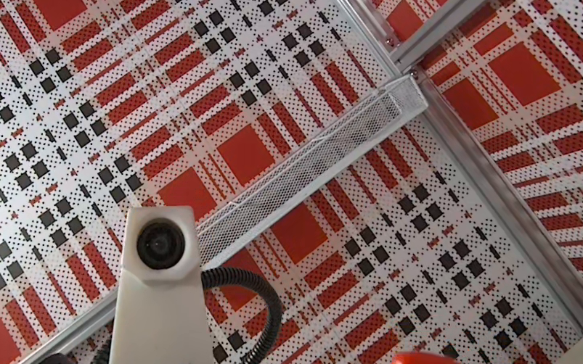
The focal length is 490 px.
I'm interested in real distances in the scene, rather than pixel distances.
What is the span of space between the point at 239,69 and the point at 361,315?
41.5 centimetres

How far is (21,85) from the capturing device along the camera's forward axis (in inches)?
28.55

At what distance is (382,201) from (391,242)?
2.46 inches

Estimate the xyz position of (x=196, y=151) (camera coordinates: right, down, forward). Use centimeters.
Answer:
(-15.7, -4.6, 77.3)

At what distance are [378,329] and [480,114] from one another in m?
0.339

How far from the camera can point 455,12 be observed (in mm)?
673

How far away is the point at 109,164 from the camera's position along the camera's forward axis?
29.16 inches

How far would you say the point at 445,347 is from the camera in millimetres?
814

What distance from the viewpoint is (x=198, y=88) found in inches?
31.01

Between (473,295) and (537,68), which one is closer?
(537,68)

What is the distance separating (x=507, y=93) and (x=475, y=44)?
7.6 cm

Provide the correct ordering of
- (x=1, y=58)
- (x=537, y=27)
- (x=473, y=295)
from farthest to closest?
(x=473, y=295) > (x=1, y=58) > (x=537, y=27)

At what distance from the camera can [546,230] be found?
0.838m

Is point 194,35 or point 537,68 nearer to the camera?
point 537,68

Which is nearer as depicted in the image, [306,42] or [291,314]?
[291,314]

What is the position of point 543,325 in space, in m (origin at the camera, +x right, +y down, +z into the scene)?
(0.376, 0.207, 0.851)

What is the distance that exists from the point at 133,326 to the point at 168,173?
1.904 feet

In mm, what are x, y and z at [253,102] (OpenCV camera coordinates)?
(-68, -123, 803)

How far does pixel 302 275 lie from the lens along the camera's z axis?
780 millimetres

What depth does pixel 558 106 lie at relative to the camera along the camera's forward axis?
26.70 inches

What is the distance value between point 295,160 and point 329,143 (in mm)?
63

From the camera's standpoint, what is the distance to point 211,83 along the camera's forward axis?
0.793m

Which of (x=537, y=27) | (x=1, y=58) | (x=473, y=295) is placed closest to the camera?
(x=537, y=27)
